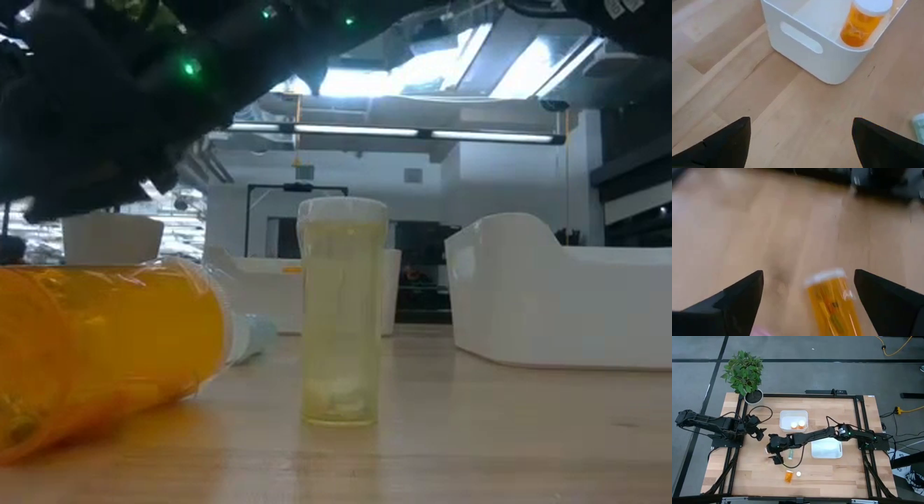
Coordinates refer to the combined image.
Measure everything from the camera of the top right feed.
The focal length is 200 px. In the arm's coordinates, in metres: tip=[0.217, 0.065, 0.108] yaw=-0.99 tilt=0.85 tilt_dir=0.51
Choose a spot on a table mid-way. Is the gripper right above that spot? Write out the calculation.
Table mid-way: at (799, 124)
Where the gripper would land: (784, 165)
Offset right in the picture ≈ 0.017 m
Offset up in the picture ≈ 0.046 m
Picture right, in the arm's axes = (cos(yaw), sin(yaw)) = (cos(-0.99), sin(-0.99)) = (0.549, -0.836)
Picture up, in the arm's axes = (-sin(yaw), cos(yaw)) = (0.836, 0.549)
Move = offset right * picture right + offset up * picture up = 0.017 * (0.549, -0.836) + 0.046 * (0.836, 0.549) = (0.048, 0.011) m
New position = tip + move = (0.217, 0.065) + (0.048, 0.011) = (0.265, 0.076) m
Length of the move = sqrt(0.048^2 + 0.011^2) = 0.049 m
Lined up (within 0.02 m)? 0.049 >= 0.02, so no
